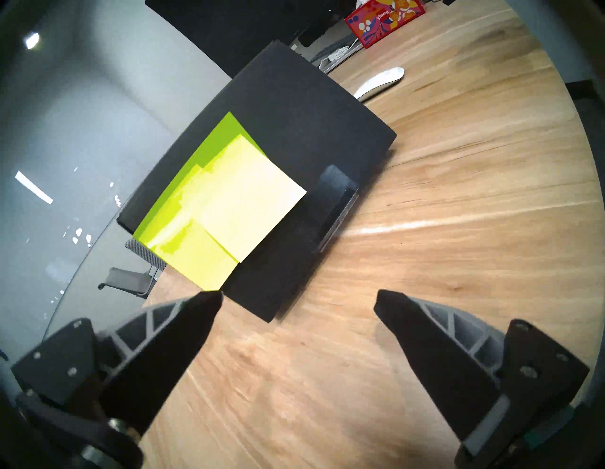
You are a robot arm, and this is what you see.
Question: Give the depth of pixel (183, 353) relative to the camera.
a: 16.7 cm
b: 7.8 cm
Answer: b

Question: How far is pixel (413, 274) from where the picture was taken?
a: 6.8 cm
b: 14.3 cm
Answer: b

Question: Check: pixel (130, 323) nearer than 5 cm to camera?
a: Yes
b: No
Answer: b

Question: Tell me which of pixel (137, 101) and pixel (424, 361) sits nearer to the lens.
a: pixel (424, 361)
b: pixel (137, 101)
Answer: a

